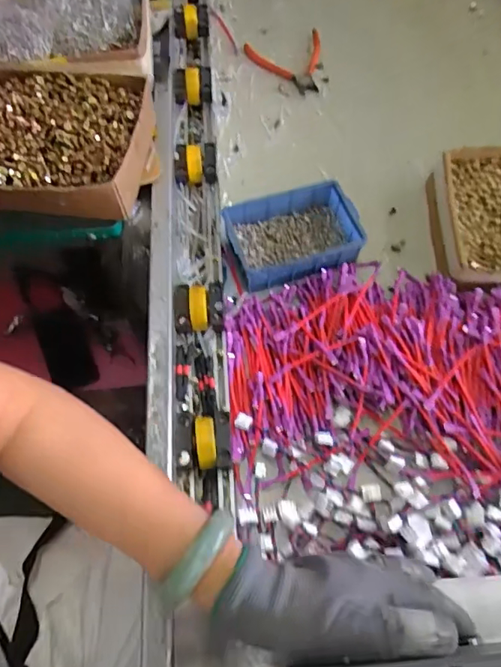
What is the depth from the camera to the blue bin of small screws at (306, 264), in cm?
60.9
